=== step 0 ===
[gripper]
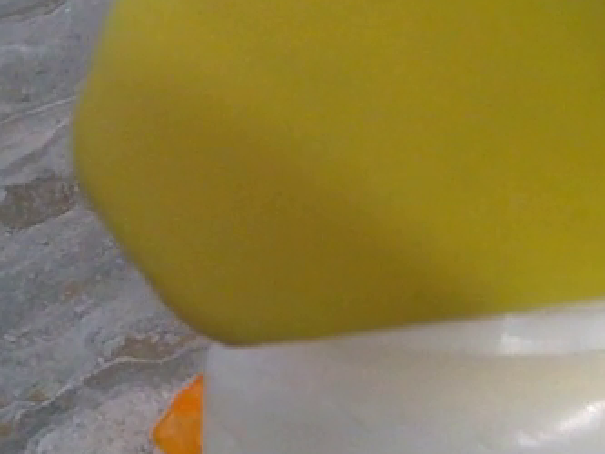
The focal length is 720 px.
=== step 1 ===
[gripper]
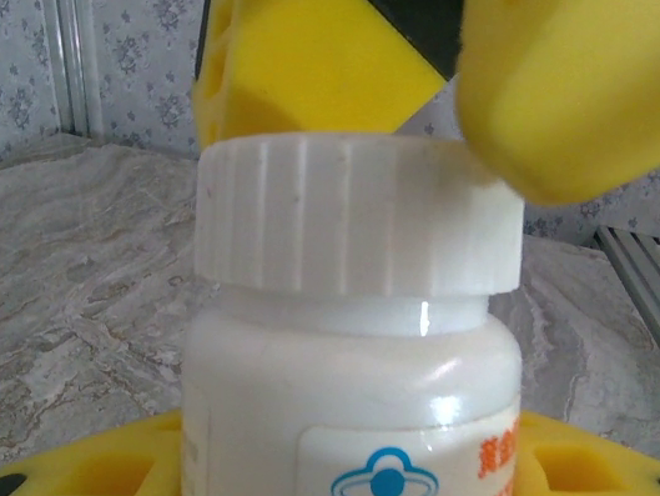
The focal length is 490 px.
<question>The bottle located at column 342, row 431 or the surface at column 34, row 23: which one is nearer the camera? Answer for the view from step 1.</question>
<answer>the bottle located at column 342, row 431</answer>
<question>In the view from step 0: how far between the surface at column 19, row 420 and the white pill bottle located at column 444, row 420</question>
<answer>approximately 27.6 centimeters</answer>
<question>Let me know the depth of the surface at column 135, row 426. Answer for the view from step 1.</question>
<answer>approximately 7.5 centimeters</answer>
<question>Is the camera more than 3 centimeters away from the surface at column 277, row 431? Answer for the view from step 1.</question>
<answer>yes</answer>
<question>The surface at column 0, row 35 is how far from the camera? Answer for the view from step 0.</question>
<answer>approximately 41.7 centimeters</answer>
